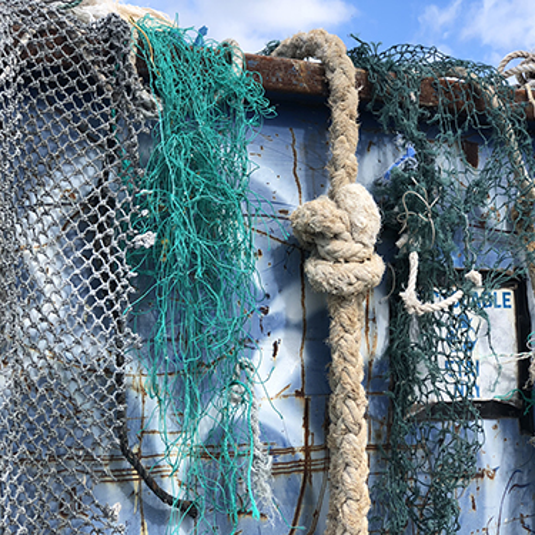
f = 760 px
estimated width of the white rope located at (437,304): 0.18 m
